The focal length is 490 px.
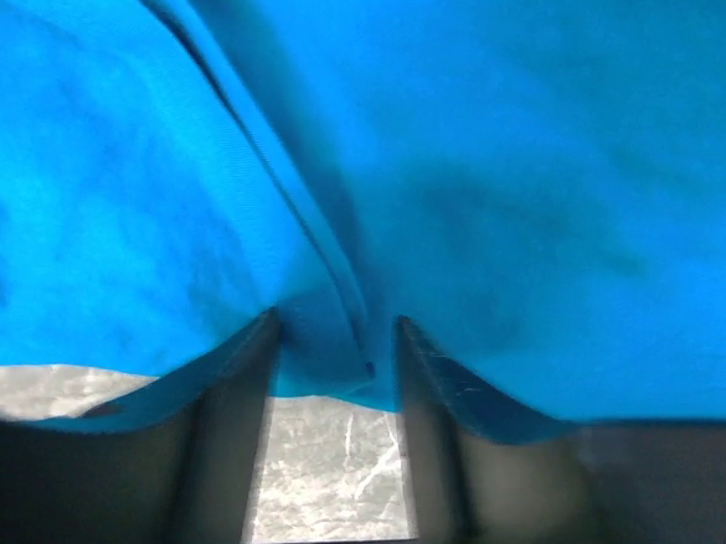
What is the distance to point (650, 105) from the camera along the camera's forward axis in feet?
0.429

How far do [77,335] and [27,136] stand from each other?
58 mm

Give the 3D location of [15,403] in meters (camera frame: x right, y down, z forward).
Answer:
(-0.137, 0.052, 0.187)

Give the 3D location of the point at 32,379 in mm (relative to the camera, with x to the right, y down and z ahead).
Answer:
(-126, 41, 182)

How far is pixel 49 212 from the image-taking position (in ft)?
0.421

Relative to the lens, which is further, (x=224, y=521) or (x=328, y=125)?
(x=328, y=125)

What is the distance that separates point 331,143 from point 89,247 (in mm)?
74

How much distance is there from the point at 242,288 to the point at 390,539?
0.486 feet

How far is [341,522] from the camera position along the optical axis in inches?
8.56

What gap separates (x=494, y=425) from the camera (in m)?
0.070

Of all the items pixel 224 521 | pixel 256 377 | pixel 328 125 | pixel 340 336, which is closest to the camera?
pixel 224 521

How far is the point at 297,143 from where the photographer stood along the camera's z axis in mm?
133

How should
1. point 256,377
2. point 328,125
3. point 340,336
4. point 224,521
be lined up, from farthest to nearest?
point 340,336
point 328,125
point 256,377
point 224,521

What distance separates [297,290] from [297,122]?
49mm

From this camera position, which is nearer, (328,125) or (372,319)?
(328,125)

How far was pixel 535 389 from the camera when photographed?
172 mm

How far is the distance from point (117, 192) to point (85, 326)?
4.3cm

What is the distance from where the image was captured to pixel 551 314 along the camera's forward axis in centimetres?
16.0

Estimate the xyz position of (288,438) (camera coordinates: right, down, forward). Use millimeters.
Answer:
(-30, 66, 194)

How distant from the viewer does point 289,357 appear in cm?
15.5

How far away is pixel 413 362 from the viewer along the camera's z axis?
0.104 m

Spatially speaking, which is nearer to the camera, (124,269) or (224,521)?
(224,521)

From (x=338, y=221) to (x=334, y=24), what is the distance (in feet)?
0.174
